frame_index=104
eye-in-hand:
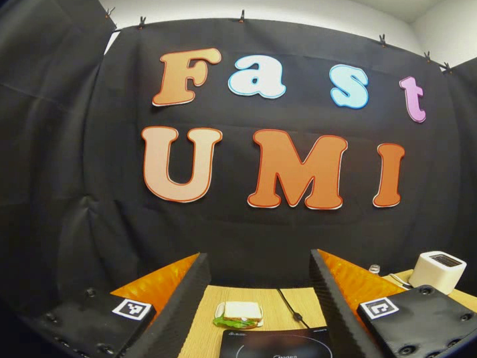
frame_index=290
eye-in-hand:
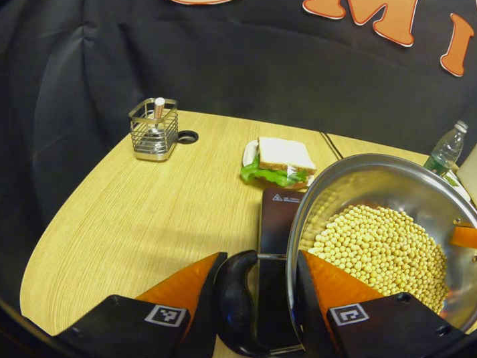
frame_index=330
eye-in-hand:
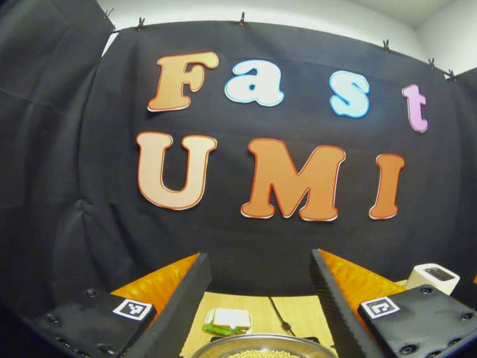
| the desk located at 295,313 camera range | 59.3 cm |
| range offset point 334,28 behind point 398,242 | 21.0 cm |
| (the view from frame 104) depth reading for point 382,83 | 75.1 cm |
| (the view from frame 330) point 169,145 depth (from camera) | 74.0 cm |
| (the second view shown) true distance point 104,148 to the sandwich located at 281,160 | 68.2 cm |
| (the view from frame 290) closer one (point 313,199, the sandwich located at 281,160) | point 313,199 |
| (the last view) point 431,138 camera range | 68.6 cm |
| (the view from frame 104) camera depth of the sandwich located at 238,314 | 50.0 cm |
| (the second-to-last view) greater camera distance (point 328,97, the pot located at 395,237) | point 328,97 |
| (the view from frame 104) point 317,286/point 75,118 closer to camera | point 317,286 |
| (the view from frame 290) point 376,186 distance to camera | 21.7 cm |
